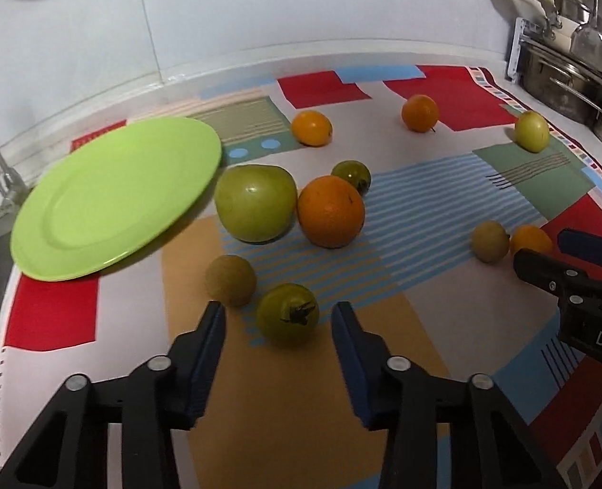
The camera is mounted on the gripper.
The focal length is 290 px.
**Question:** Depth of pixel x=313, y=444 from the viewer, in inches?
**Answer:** 4.2 inches

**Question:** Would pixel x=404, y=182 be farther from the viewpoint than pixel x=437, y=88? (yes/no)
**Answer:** no

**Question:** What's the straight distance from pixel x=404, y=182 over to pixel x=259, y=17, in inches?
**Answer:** 11.5 inches

